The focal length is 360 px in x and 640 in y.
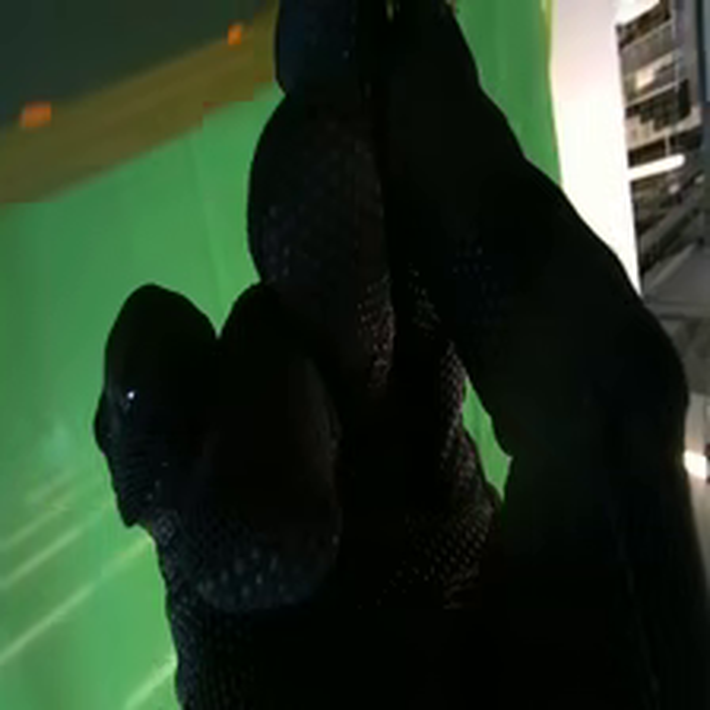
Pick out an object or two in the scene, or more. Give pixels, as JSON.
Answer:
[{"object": "green fabric backdrop", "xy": [61, 381]}, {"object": "small white light", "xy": [695, 464]}]

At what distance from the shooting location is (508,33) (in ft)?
3.041
